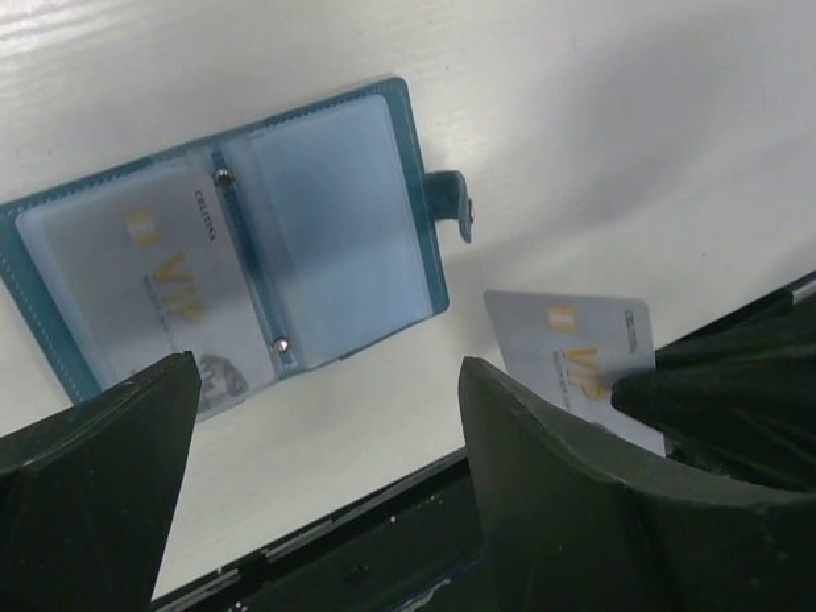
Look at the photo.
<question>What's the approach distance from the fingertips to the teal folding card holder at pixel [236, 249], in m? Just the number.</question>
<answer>0.064</answer>
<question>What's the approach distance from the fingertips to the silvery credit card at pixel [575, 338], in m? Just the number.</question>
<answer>0.038</answer>
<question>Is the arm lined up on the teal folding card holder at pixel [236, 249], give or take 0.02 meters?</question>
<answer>No</answer>
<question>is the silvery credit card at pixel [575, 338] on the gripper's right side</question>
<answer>Yes</answer>
